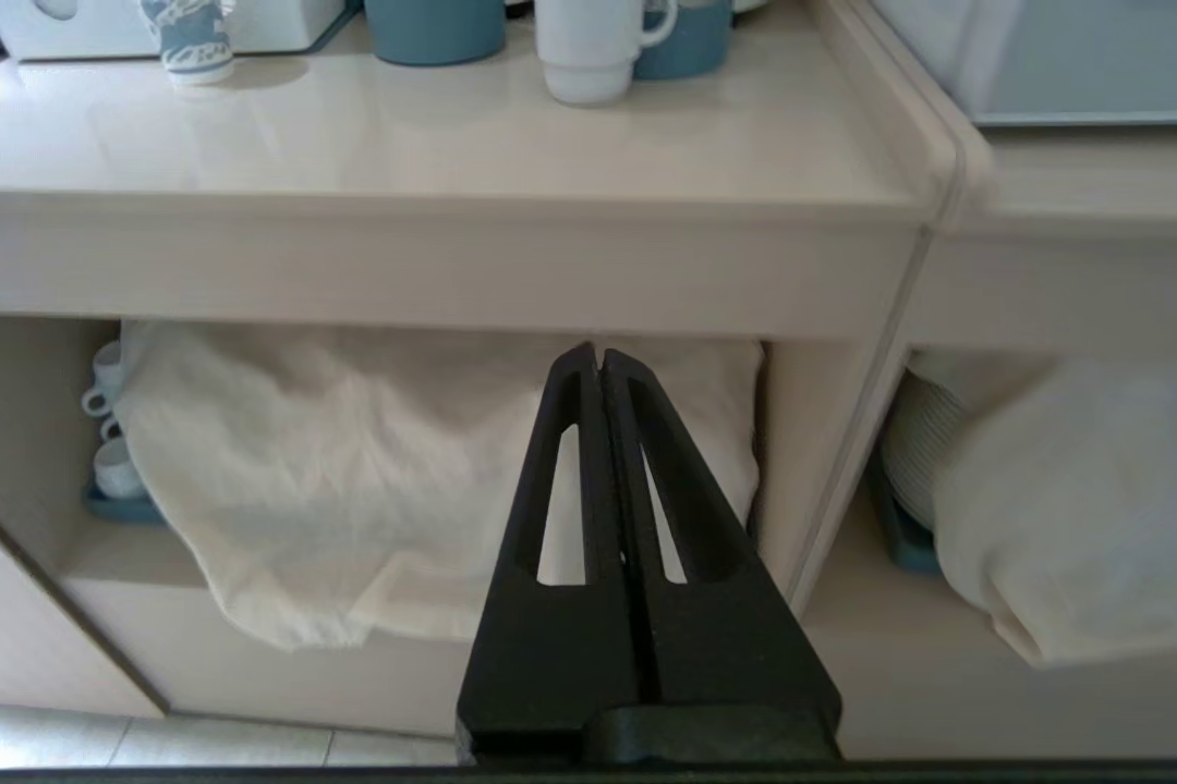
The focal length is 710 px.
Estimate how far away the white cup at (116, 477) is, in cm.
84.2
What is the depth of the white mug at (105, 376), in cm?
89.9
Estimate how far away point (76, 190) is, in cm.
44.5
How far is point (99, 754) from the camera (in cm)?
104.6
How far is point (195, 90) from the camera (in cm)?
56.7
